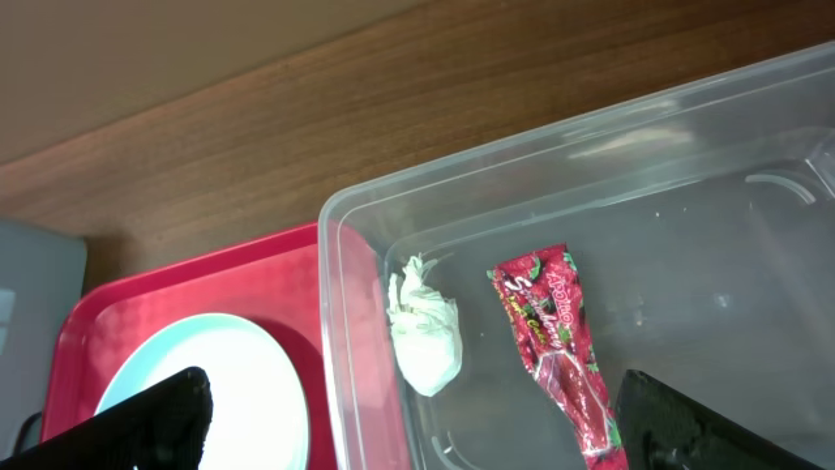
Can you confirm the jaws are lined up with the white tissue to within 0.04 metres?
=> no
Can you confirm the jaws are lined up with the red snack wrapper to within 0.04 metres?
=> no
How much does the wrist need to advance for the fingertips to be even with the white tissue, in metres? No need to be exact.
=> 0.16 metres
